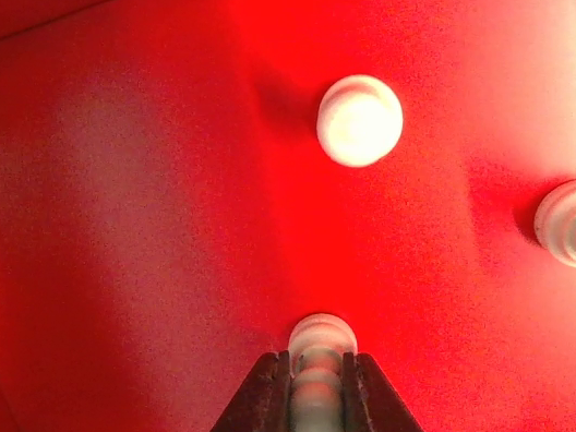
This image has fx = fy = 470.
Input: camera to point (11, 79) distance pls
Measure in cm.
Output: 10.4 centimetres.
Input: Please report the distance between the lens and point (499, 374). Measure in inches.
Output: 4.0 inches.
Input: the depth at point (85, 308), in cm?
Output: 11.6 centimetres.
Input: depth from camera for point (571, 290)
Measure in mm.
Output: 93 millimetres.
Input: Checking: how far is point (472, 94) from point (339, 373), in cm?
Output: 5.9 centimetres.
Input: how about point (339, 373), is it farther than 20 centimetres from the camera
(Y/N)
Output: N.
